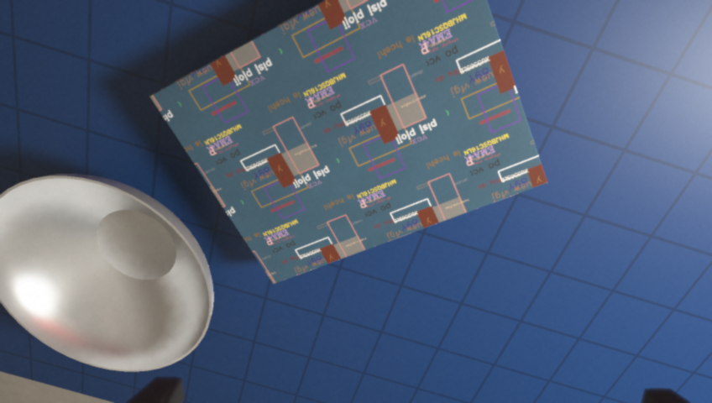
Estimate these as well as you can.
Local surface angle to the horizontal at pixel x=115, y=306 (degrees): 39°
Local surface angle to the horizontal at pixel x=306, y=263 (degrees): 0°
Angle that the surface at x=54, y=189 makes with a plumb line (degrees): 41°
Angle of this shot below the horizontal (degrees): 64°
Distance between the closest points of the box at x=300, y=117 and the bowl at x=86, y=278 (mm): 29 millimetres
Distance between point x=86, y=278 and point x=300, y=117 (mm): 255 millimetres
